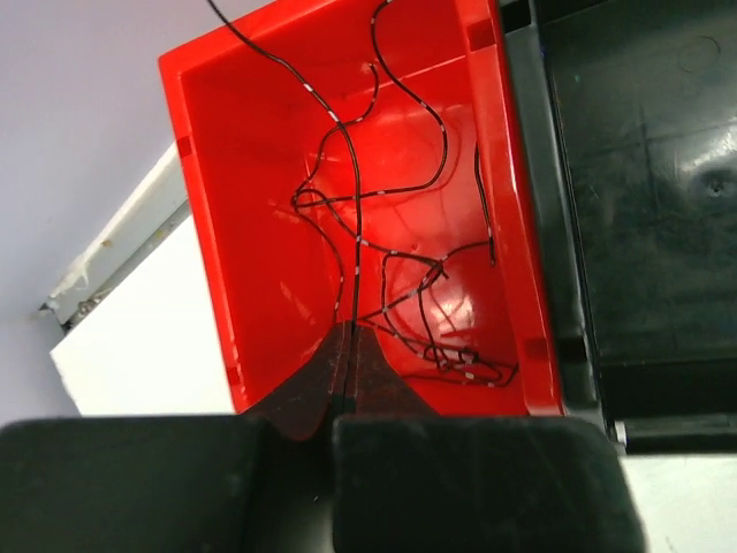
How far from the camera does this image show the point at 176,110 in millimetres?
167

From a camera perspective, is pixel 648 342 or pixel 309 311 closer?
pixel 648 342

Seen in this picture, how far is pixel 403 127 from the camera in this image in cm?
21.1

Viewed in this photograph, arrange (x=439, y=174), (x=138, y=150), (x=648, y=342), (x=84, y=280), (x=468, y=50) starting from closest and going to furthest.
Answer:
(x=468, y=50) < (x=648, y=342) < (x=439, y=174) < (x=138, y=150) < (x=84, y=280)

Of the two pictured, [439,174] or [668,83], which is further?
[439,174]

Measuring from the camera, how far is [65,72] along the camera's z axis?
200 mm

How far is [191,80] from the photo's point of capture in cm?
16.7

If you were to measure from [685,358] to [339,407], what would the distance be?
163mm

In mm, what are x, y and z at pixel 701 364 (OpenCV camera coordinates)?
(129, 32, 174)

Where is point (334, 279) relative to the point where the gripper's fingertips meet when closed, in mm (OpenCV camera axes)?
(-14, -18, 86)

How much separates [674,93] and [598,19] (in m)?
0.04

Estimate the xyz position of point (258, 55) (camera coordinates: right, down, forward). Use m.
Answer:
(-0.041, -0.081, 0.160)

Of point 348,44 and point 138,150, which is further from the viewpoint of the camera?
point 138,150

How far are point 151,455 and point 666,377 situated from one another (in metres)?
0.19

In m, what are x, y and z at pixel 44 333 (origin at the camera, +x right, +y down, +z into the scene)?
(-0.284, 0.044, 0.387)

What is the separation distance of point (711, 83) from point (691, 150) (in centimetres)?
2.4

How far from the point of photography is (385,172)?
219 millimetres

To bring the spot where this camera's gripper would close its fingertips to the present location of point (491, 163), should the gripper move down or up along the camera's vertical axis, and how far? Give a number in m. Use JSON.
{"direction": "up", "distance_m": 0.050}

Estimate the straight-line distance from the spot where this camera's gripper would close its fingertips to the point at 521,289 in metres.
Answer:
0.06

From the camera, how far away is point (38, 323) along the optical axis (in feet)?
1.28

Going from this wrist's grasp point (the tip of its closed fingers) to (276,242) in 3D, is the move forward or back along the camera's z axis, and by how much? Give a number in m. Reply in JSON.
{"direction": "forward", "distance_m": 0.052}

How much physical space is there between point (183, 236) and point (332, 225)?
11.2cm

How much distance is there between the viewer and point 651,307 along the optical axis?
0.589 ft

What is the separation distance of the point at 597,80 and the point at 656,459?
15.8 cm

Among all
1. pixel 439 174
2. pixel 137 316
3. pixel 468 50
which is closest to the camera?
pixel 468 50

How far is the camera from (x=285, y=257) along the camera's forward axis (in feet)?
0.67

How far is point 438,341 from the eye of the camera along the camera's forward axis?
219 millimetres
